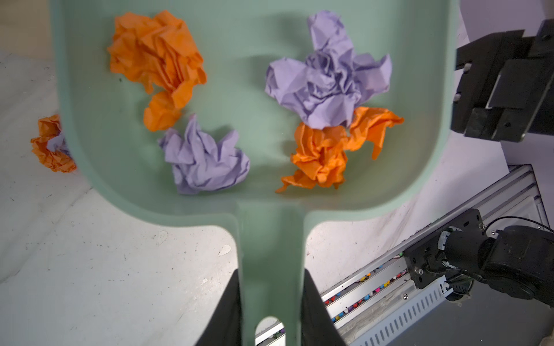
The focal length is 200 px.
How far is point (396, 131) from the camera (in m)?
0.093
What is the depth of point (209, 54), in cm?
9.5
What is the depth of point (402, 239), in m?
0.355
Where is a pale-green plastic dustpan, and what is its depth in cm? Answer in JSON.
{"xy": [245, 33], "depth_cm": 9.5}
